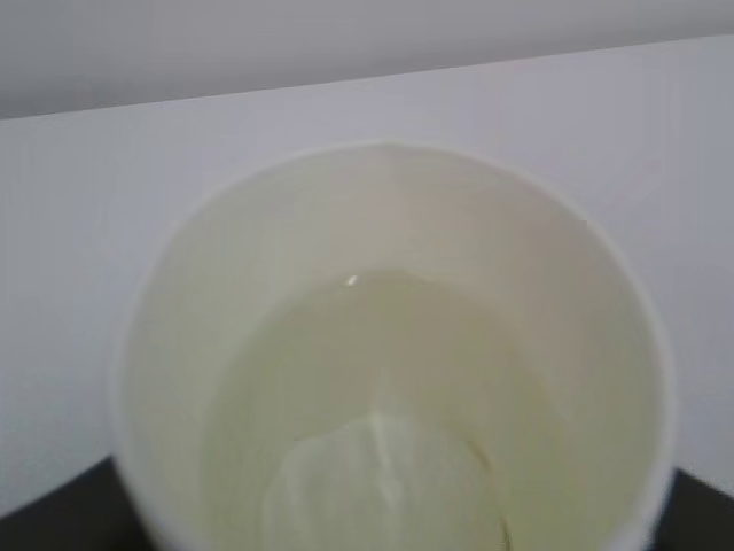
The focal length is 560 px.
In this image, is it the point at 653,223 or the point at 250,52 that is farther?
the point at 250,52

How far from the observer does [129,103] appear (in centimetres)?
33.9

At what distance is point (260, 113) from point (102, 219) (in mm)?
111

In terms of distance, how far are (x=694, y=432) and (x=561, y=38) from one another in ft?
0.986

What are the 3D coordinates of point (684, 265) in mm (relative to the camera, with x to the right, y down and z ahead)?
(113, 3, 203)

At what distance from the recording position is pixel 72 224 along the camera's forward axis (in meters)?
0.226

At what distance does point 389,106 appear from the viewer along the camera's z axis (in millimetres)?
311

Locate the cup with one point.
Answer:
[389,344]

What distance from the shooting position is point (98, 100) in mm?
334

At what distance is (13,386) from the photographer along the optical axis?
164 mm

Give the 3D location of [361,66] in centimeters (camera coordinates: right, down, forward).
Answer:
(-0.3, -12.0, 35.7)

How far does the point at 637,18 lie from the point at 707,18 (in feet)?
0.186

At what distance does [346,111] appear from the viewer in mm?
306

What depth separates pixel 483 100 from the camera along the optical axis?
1.033ft

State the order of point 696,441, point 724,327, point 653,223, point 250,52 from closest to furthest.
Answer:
1. point 696,441
2. point 724,327
3. point 653,223
4. point 250,52

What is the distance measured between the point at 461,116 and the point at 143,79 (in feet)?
0.608

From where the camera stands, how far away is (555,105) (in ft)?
1.014

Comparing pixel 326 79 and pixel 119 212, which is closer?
pixel 119 212
